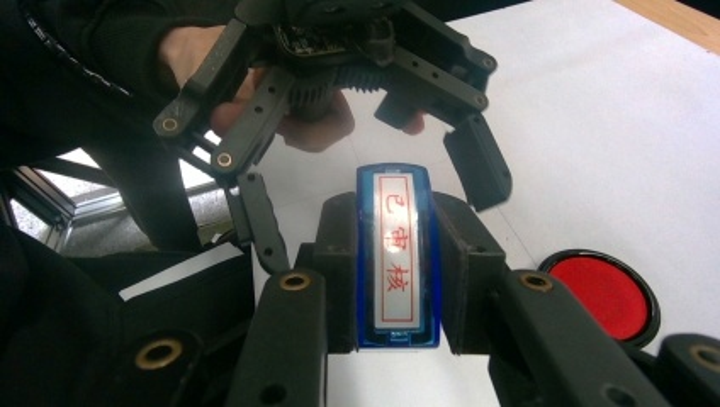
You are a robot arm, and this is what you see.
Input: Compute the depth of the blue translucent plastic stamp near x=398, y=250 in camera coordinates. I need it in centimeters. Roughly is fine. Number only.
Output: 9
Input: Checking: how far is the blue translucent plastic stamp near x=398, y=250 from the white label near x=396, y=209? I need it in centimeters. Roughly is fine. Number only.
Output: 1
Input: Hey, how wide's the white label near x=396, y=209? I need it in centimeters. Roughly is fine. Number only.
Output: 1
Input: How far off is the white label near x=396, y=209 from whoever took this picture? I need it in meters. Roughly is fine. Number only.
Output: 0.09
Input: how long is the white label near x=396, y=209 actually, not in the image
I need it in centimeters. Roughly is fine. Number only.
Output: 4
